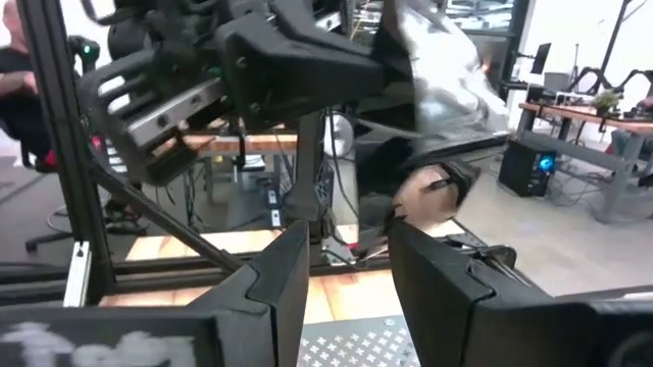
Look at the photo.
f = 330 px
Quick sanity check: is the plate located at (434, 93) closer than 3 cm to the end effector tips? No
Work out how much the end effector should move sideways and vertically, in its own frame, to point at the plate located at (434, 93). Right: 3.4 cm, up: 4.2 cm
